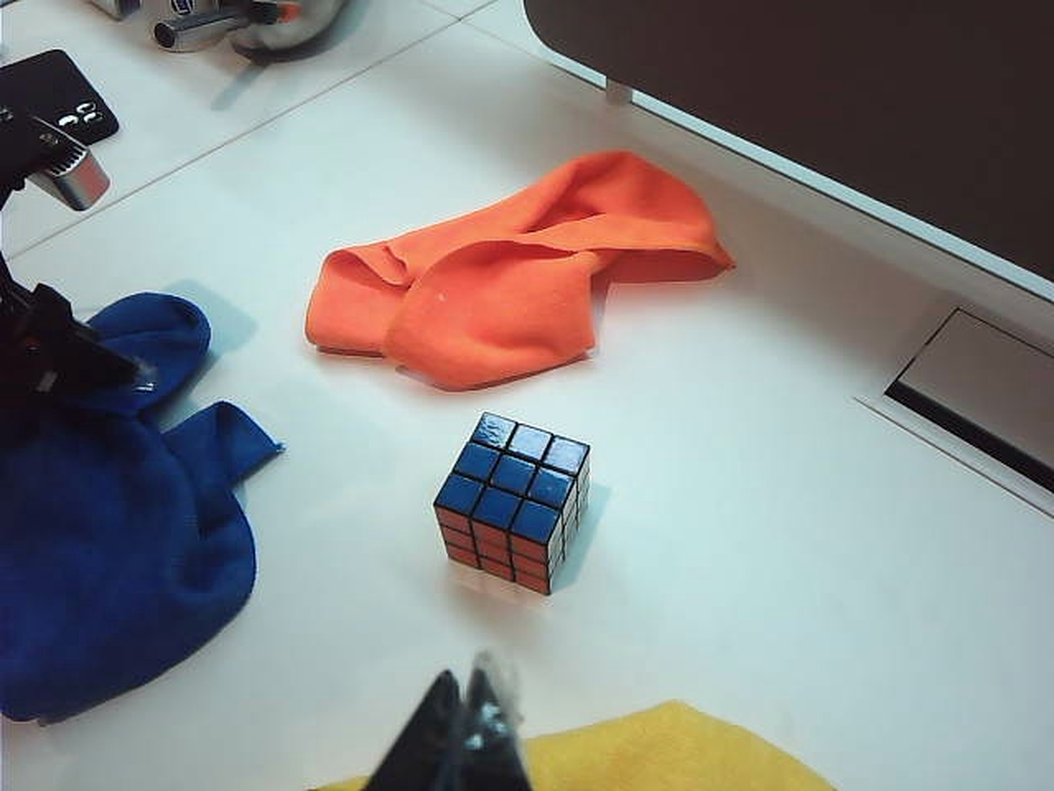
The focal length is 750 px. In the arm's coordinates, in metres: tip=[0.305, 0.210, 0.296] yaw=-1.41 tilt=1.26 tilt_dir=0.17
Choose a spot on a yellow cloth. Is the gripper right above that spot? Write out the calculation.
Yellow cloth: at (661, 752)
Spot straight below the gripper: below the image
Offset right in the image ≈ 0.051 m
Offset up in the image ≈ 0.053 m
Image right, in the arm's axes = (cos(yaw), sin(yaw)) = (cos(-1.41), sin(-1.41)) = (0.160, -0.987)
Image up, in the arm's axes = (-sin(yaw), cos(yaw)) = (0.987, 0.160)
Move = offset right * image right + offset up * image up = 0.051 * (0.160, -0.987) + 0.053 * (0.987, 0.160) = (0.060, -0.042) m
Goal = tip + move = (0.305, 0.210) + (0.060, -0.042) = (0.365, 0.168) m
Length of the move = sqrt(0.060^2 + (-0.042)^2) = 0.073 m
Lined up (within 0.02 m)? 0.073 >= 0.02, so no
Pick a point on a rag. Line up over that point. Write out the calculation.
Rag: at (106, 529)
Spot straight below the gripper: below the image
Offset right in the image ≈ -0.220 m
Offset up in the image ≈ 0.160 m
Image right, in the arm's axes = (cos(yaw), sin(yaw)) = (cos(-1.41), sin(-1.41)) = (0.160, -0.987)
Image up, in the arm's axes = (-sin(yaw), cos(yaw)) = (0.987, 0.160)
Move = offset right * image right + offset up * image up = -0.220 * (0.160, -0.987) + 0.160 * (0.987, 0.160) = (0.123, 0.243) m
Goal = tip + move = (0.305, 0.210) + (0.123, 0.243) = (0.428, 0.453) m
Length of the move = sqrt(0.123^2 + 0.243^2) = 0.272 m
Lined up before the move (within 0.02 m)? 0.272 >= 0.02, so no
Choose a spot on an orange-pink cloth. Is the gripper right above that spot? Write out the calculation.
Orange-pink cloth: at (511, 272)
Spot straight below the gripper: below the image
Offset right in the image ≈ -0.019 m
Offset up in the image ≈ 0.334 m
Image right, in the arm's axes = (cos(yaw), sin(yaw)) = (cos(-1.41), sin(-1.41)) = (0.160, -0.987)
Image up, in the arm's axes = (-sin(yaw), cos(yaw)) = (0.987, 0.160)
Move = offset right * image right + offset up * image up = -0.019 * (0.160, -0.987) + 0.334 * (0.987, 0.160) = (0.327, 0.072) m
Goal = tip + move = (0.305, 0.210) + (0.327, 0.072) = (0.632, 0.282) m
Length of the move = sqrt(0.327^2 + 0.072^2) = 0.335 m
Lined up (within 0.02 m)? 0.335 >= 0.02, so no
